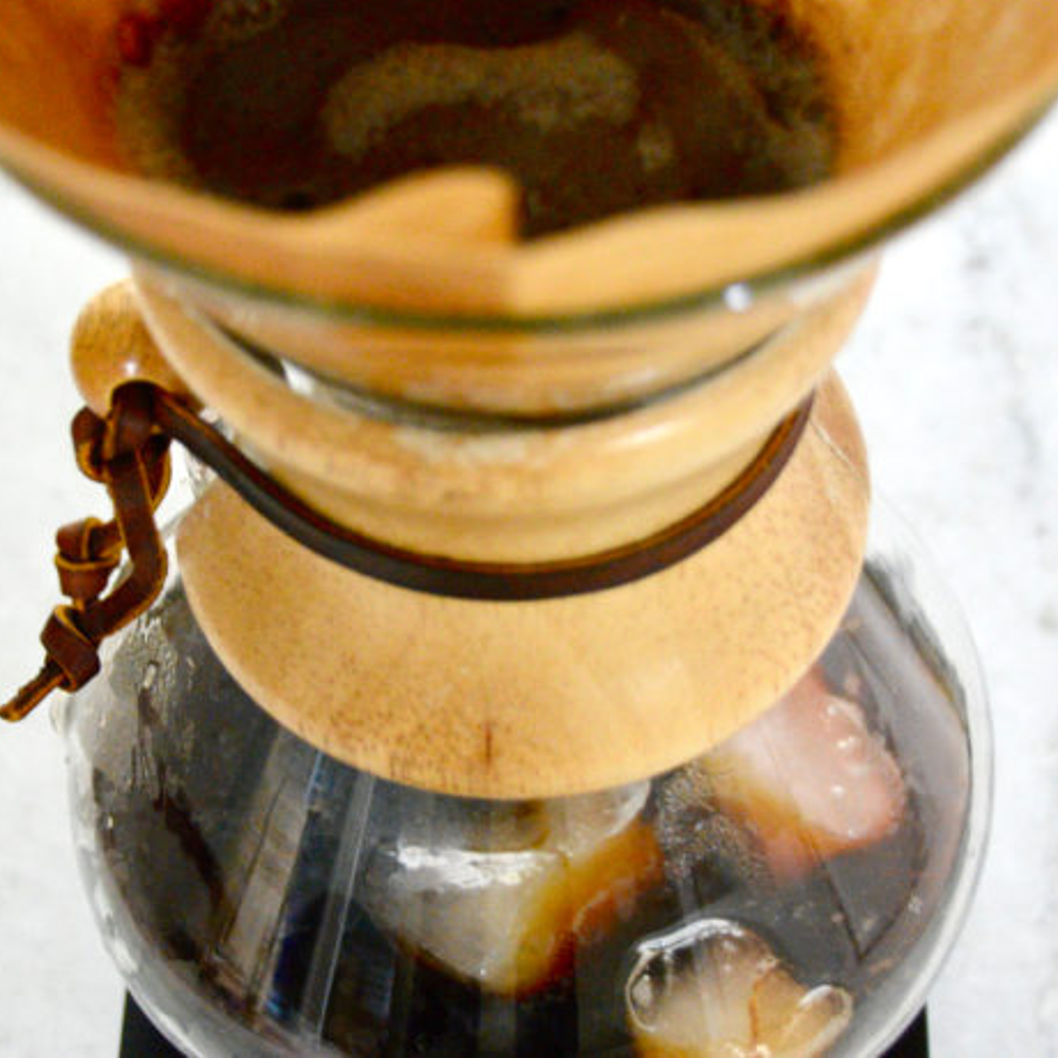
### the depth at the glass rim at 562,318?
A: 4.4 centimeters B: 8.3 centimeters C: 15.5 centimeters D: 29.0 centimeters
D

### What depth would a depth sensor at the camera report for the ice cube at 516,886?
A: 83.4 centimeters B: 44.5 centimeters
B

### Quick check: how far is the ice cube at 516,886 from the glass rim at 562,318?
A: 65.7 centimeters B: 33.8 centimeters C: 17.4 centimeters D: 127.7 centimeters
C

### Before I do anything, I need to know how wide the ice cube at 516,886 is.
A: 8.9 centimeters B: 5.1 centimeters C: 2.9 centimeters
C

